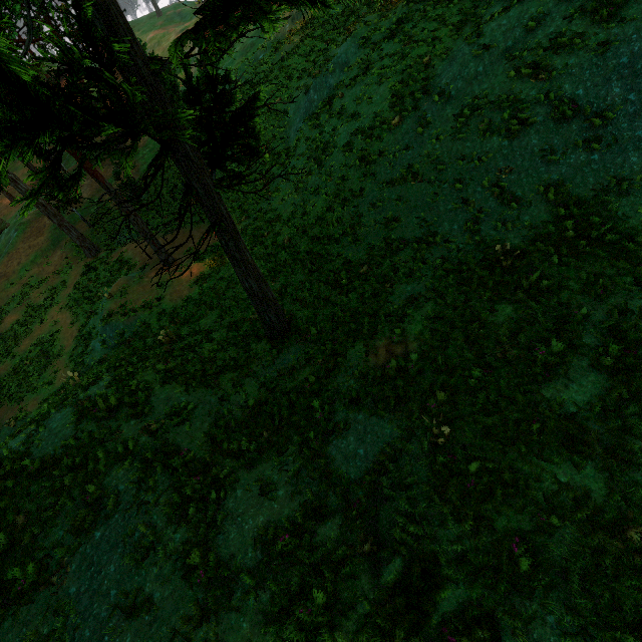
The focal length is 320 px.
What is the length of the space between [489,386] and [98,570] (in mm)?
8806

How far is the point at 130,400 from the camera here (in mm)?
9805

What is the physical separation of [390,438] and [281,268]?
33.7ft

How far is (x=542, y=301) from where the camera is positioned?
26.7 ft

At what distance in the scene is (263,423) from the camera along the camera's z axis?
30.1 feet

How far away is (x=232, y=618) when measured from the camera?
524 cm

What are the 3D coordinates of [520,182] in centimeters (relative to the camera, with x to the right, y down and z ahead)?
(631, -441, 1018)

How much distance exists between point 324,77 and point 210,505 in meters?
23.6

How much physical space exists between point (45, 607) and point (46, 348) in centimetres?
2208

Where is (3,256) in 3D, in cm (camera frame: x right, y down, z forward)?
(-3082, -628, 3116)

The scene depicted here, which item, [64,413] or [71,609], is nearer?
[71,609]

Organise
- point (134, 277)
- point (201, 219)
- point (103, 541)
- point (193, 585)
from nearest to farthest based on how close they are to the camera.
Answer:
point (193, 585)
point (103, 541)
point (134, 277)
point (201, 219)

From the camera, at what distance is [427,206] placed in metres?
12.2

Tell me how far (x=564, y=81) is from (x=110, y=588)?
17.1 m

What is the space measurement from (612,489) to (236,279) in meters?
15.3

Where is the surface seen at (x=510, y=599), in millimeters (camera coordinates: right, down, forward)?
(2835, 4173, 4812)

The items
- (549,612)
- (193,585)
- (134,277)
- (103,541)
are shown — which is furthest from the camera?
(134,277)

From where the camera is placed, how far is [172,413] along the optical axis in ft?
30.6

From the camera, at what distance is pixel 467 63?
12359 millimetres

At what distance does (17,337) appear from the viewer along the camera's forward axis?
24.0m

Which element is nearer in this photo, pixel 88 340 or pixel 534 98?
pixel 534 98

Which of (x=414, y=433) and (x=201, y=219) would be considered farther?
(x=201, y=219)

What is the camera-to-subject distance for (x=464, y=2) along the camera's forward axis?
1473 centimetres
